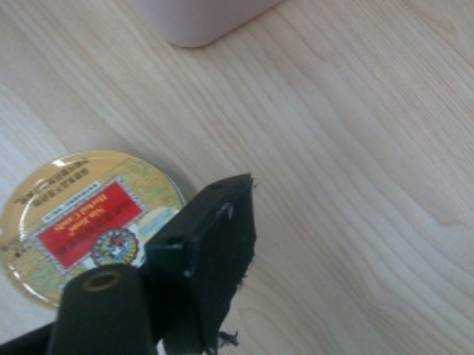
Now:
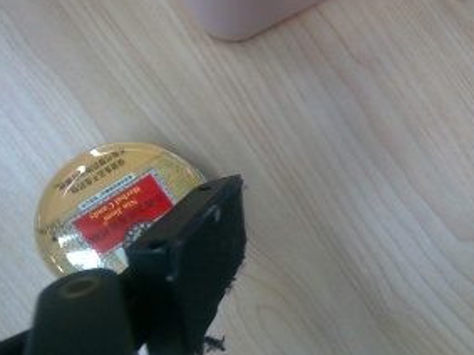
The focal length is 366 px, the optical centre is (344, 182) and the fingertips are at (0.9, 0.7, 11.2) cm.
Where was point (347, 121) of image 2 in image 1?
[316, 117]
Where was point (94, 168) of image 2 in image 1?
[57, 179]
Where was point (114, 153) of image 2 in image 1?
[77, 163]
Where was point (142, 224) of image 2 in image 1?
[111, 232]
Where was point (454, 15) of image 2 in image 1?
[413, 8]
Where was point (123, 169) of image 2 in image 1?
[87, 178]
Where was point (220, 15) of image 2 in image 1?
[179, 24]
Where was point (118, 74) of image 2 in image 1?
[79, 89]
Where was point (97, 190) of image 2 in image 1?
[61, 201]
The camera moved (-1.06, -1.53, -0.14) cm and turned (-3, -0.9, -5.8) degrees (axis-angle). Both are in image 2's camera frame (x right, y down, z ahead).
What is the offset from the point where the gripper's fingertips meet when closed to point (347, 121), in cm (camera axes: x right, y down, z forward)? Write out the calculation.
Match in image 1: (316, 117)
Lens distortion: small
With the camera's turn undone = (316, 117) rotated by (3, 0.9, 5.8) degrees = (329, 95)
Shift in y = 95 − 121 = -26 px
Pixels from centre = 95 − 182 = -87 px
Depth = (focal length × move down − pixels from centre × move ahead) ÷ shift = (366 × (-1.53) − (-87) × (-0.14)) ÷ (-26) = (-559.98 − 12.18) ÷ (-26) = -572.16 ÷ (-26) = 22.0 cm
Right of the camera = (x − centre x) × depth ÷ focal length = (347 − 344) × 22.0 ÷ 366 = 0.2 cm
Down from the camera = (y − centre y) × depth ÷ focal length = (121 − 182) × 22.0 ÷ 366 = -3.7 cm
Offset = (right, down, depth) − fingertips = (0.2, -3.7, 22.0) − (0.9, 0.7, 11.2) = (-0.7, -4.4, 10.8) cm
If I closed now, would that point be between the fingertips? no
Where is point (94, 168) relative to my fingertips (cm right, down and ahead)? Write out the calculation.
Match in image 1: (57, 179)
Lens distortion: small
With the camera's turn undone = (57, 179) rotated by (3, 0.9, 5.8) degrees = (68, 132)
Shift in y = 132 − 168 = -36 px
Pixels from centre = 132 − 182 = -50 px
Depth = (focal length × move down − pixels from centre × move ahead) ÷ shift = (366 × (-1.53) − (-50) × (-0.14)) ÷ (-36) = (-559.98 − 7) ÷ (-36) = -566.98 ÷ (-36) = 15.7 cm
Right of the camera = (x − centre x) × depth ÷ focal length = (94 − 344) × 15.7 ÷ 366 = -10.7 cm
Down from the camera = (y − centre y) × depth ÷ focal length = (168 − 182) × 15.7 ÷ 366 = -0.6 cm
Offset = (right, down, depth) − fingertips = (-10.7, -0.6, 15.7) − (0.9, 0.7, 11.2) = (-11.6, -1.3, 4.5) cm
If I closed now, would that point be between the fingertips? no
